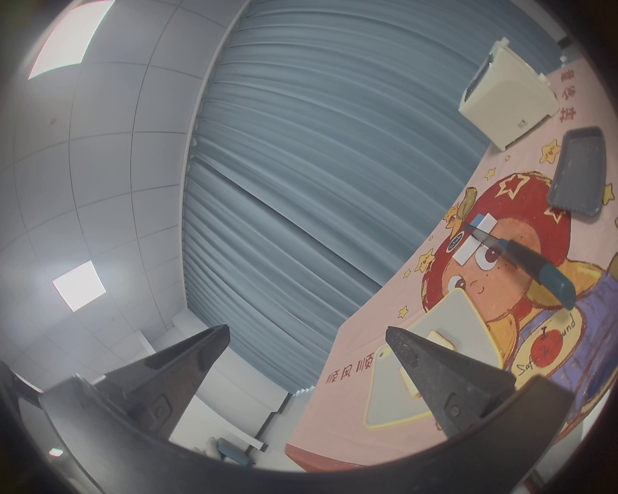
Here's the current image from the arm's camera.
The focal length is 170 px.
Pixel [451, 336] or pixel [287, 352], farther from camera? pixel [287, 352]
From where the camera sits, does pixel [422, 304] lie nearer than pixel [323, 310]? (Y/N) Y
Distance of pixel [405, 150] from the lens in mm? about 776 mm
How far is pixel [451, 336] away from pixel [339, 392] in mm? about 332 mm
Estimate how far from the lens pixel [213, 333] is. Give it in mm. about 78 mm
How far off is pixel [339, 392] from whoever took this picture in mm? about 357 mm
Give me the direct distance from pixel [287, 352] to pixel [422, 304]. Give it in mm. about 2134 mm
